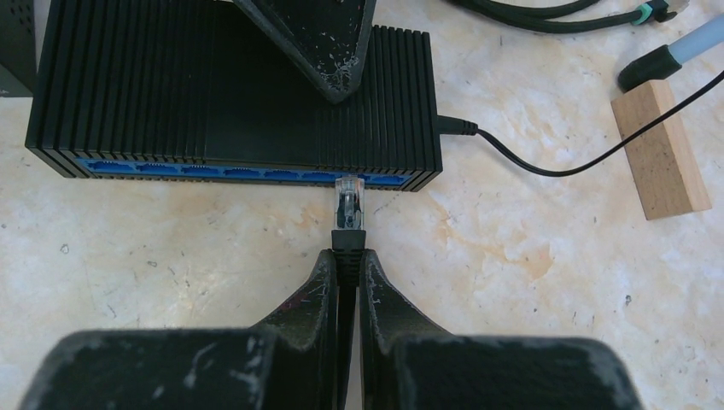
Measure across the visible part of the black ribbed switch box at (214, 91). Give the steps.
Actual size ≈ 13.9 cm
Opposite edges: (38, 84), (436, 100)
Apparent size = √((436 - 38)² + (100 - 84)²) = 398 px
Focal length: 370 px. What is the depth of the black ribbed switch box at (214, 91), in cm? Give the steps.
Depth = focal length · actual size / apparent size = 370 · 13.9 / 398 = 12.9 cm
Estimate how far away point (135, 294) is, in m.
0.13
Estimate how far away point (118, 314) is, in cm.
12.9
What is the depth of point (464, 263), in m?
0.17
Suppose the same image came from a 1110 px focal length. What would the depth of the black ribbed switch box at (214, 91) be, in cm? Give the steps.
Depth = focal length · actual size / apparent size = 1110 · 13.9 / 398 = 38.8 cm
